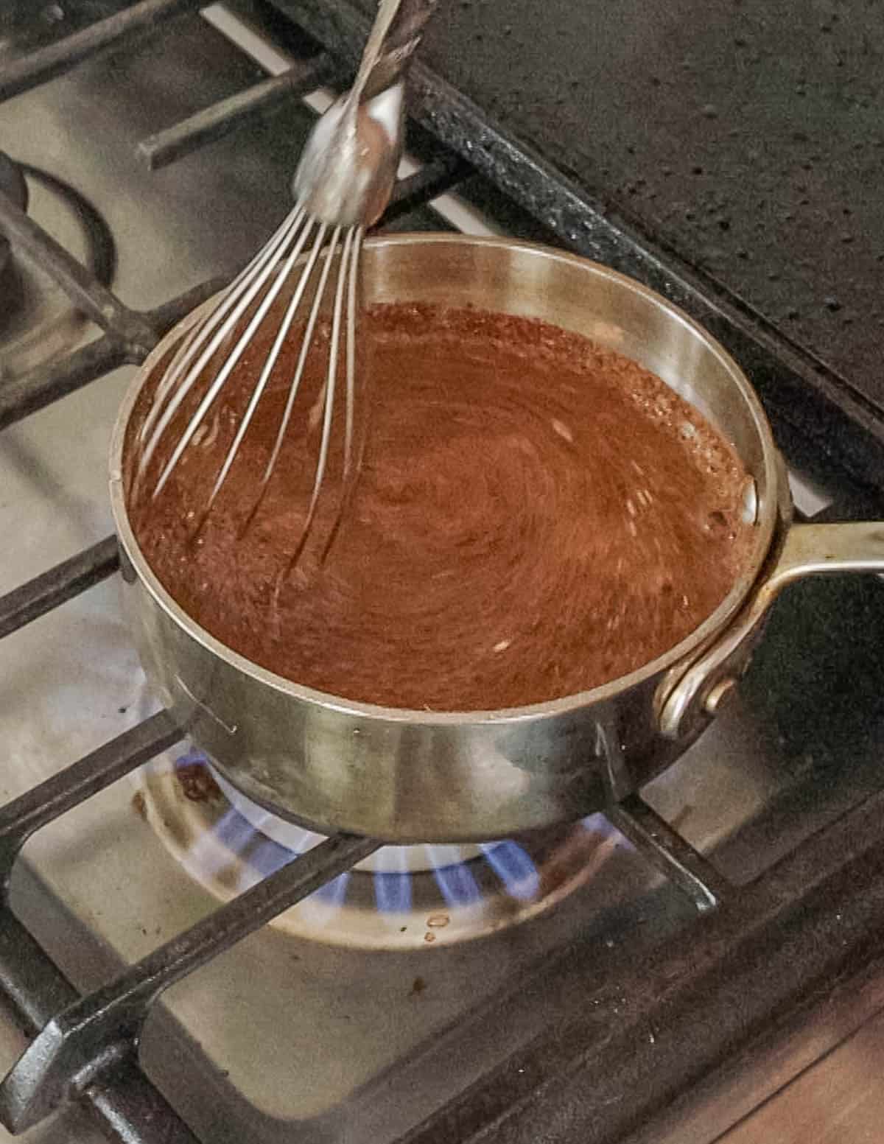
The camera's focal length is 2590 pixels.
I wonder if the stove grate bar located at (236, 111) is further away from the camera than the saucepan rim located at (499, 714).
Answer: Yes.
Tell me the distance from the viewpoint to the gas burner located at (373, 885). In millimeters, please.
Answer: 749
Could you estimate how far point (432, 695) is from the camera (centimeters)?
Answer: 73.2
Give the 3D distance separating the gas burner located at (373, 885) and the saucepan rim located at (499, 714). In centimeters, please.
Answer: 10.7
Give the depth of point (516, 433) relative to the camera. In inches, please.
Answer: 32.0
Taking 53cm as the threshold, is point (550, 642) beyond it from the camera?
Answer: Yes.
